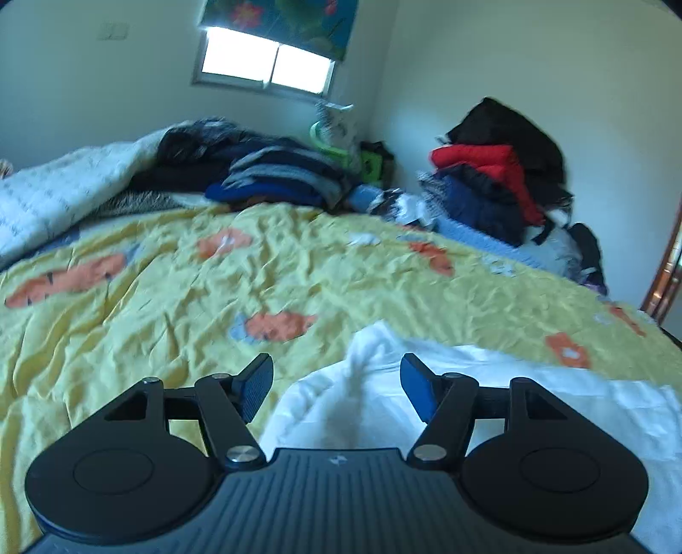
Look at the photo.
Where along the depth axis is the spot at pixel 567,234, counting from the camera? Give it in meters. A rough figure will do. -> Maybe 1.49 m.
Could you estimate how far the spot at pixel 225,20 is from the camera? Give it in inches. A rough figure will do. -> The camera is 54 in from the spot at pixel 225,20.
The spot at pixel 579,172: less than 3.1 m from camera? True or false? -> true
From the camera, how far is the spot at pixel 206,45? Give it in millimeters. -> Close to 1401 mm.
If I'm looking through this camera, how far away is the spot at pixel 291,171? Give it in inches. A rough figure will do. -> 25 in, roughly.
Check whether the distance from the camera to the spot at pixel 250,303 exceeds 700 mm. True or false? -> false
